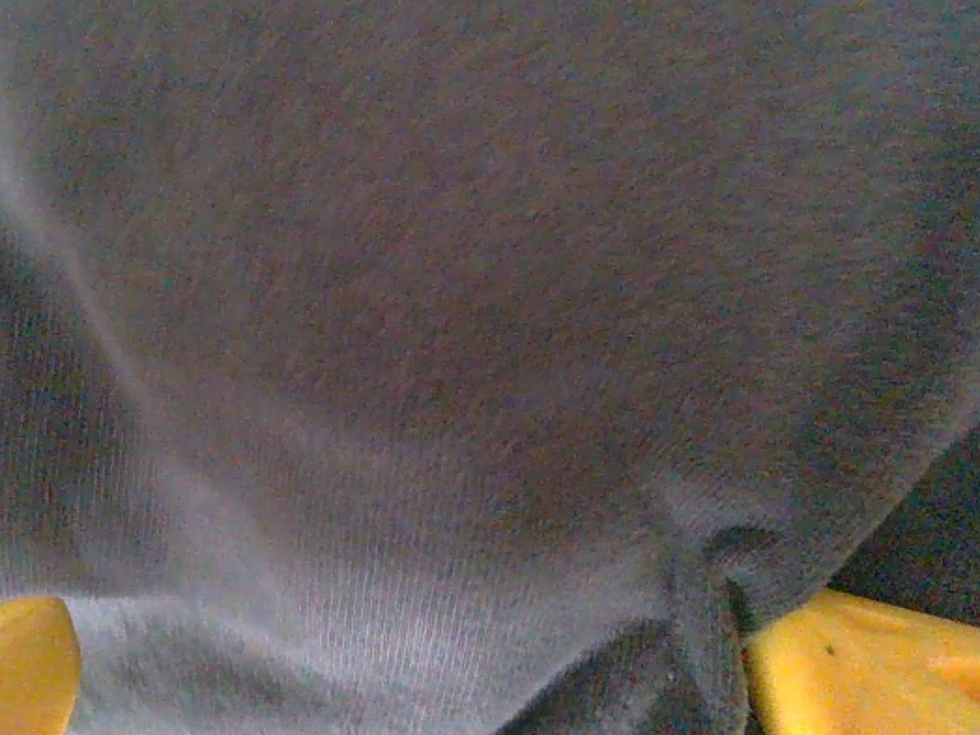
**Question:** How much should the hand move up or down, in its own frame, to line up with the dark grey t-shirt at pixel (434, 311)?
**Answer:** up 0.039 m

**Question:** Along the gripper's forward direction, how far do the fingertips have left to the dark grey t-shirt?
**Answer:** 0.012 m

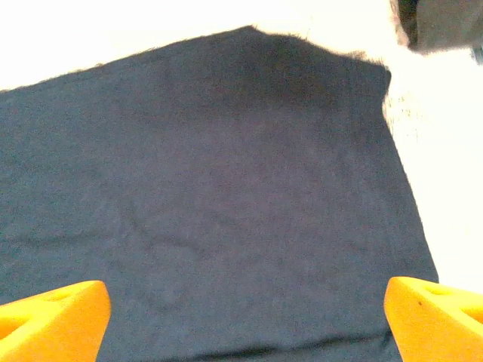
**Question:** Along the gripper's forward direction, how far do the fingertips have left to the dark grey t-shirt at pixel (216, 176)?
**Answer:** 0.128 m

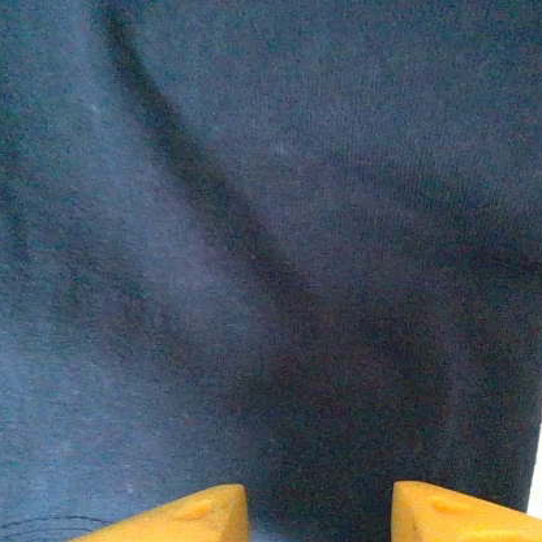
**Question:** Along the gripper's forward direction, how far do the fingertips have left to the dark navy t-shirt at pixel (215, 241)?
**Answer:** 0.028 m

